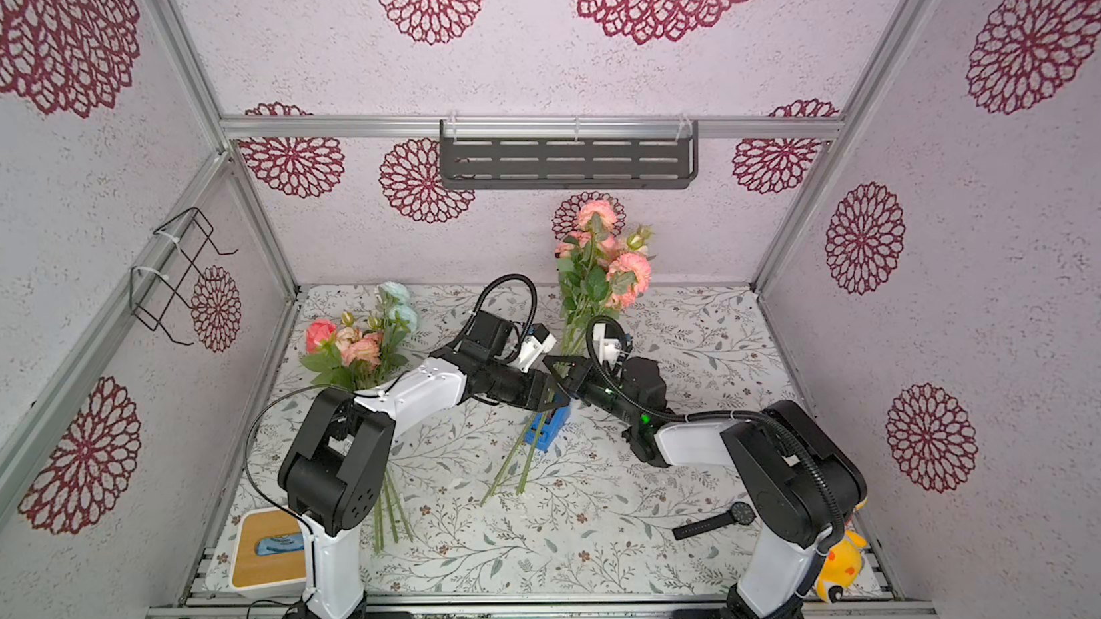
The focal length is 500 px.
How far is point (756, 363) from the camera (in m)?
1.091
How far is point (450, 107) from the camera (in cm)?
92.9
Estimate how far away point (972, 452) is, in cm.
72.3
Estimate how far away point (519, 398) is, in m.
0.818
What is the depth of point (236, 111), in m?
0.936
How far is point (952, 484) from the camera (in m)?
0.755
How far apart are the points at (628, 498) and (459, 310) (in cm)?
57.1
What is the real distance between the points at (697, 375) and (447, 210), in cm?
66.1
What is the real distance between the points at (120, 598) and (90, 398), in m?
0.306
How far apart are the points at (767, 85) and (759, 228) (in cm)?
35.3
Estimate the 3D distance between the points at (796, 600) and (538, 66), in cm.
89.5
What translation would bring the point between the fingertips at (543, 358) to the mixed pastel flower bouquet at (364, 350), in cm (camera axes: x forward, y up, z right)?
10.3, 1.2, -35.7
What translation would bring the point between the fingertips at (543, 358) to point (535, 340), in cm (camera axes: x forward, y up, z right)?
-6.2, 3.5, -1.9
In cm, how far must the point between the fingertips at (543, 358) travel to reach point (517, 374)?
10.3
